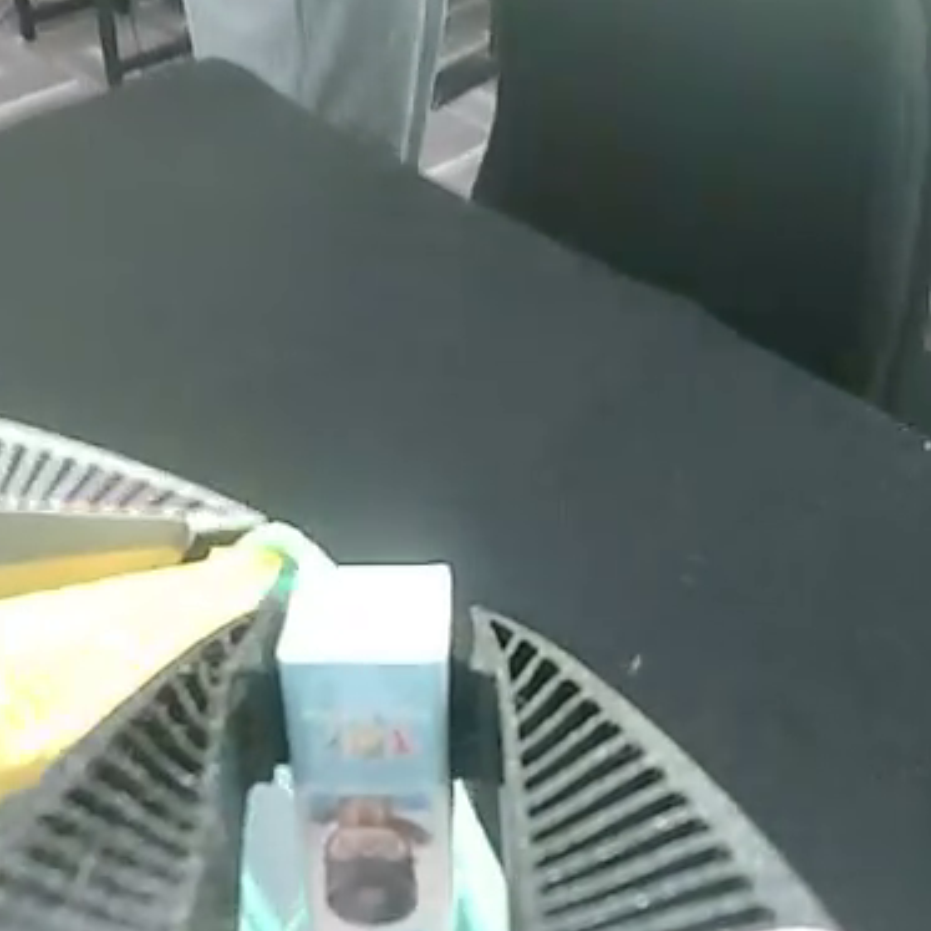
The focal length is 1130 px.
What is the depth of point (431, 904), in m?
0.128
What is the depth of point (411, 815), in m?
0.123
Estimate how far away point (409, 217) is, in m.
0.658
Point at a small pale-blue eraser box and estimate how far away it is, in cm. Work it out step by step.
Location: (364, 797)
Edges: (299, 816), (448, 815)
Span in pixels = sqrt((448 - 299)^2 + (816 - 815)^2) = 149 px
Actual span: about 1.6 cm
Distance = focal length * actual span / span in pixels = 1130 * 1.6 / 149 = 12.1 cm
